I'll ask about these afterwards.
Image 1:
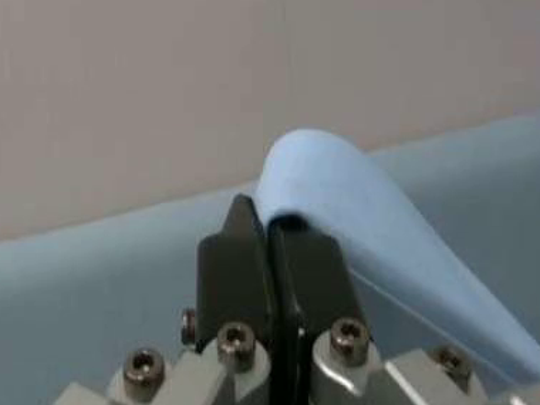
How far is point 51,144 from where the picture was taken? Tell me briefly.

The depth is 65.6 cm.

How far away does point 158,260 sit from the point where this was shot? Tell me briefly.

62.1 cm.

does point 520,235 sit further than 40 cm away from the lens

yes

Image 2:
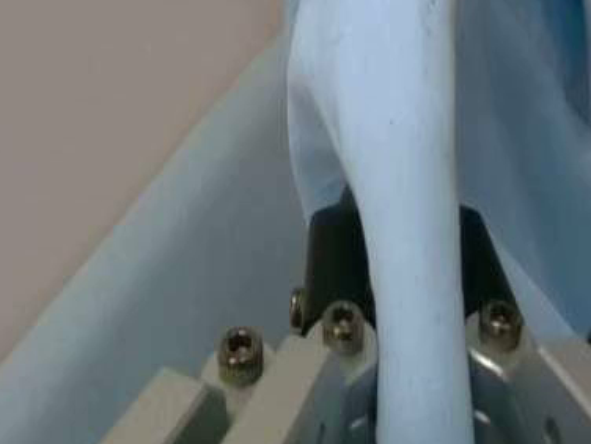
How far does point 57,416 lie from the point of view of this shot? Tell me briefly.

Estimated at 54.5 cm.

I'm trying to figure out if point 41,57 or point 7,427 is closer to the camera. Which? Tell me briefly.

That's point 7,427.

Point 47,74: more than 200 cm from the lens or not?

no

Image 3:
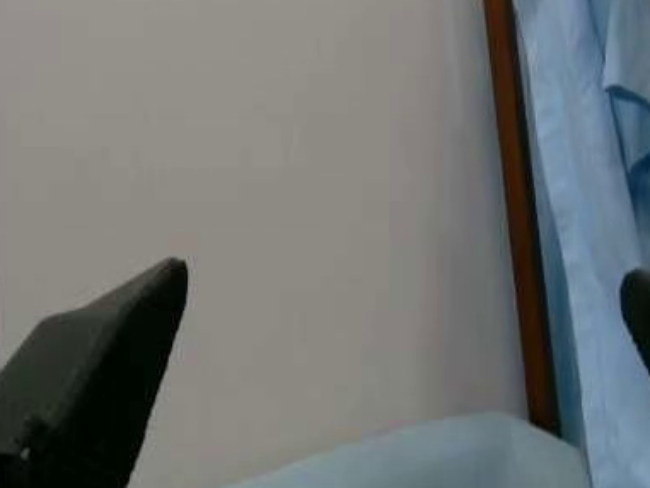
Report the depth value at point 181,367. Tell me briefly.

That's 64.0 cm.

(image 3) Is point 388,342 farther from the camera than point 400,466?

yes

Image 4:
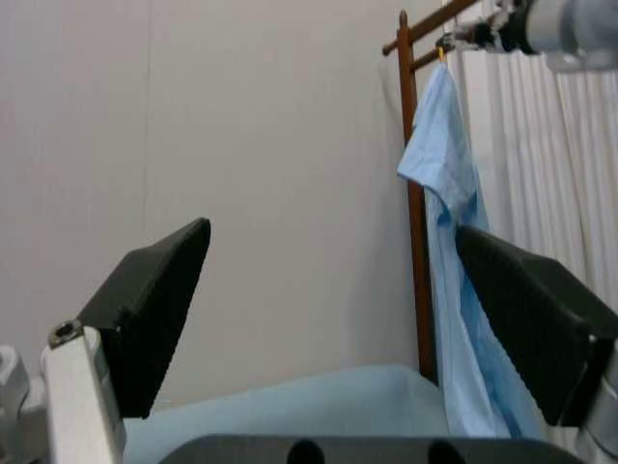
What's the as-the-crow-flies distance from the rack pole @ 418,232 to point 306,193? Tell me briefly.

Just about 35.9 cm.

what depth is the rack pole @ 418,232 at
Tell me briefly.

About 92.5 cm from the camera.

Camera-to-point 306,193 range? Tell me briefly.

Depth: 80.7 cm.

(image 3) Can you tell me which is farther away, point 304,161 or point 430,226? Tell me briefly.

Point 430,226, it's more distant.

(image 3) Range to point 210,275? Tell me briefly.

Looks like 66.6 cm.

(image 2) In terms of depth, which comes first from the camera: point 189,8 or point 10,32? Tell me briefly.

It's point 10,32.

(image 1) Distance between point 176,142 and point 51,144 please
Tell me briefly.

Approximately 18.7 cm.

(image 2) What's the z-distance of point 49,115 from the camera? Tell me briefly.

Depth: 63.3 cm.

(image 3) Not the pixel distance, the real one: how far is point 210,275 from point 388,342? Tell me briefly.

I'd say 27.1 cm.

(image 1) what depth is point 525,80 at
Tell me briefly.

76.5 cm from the camera.

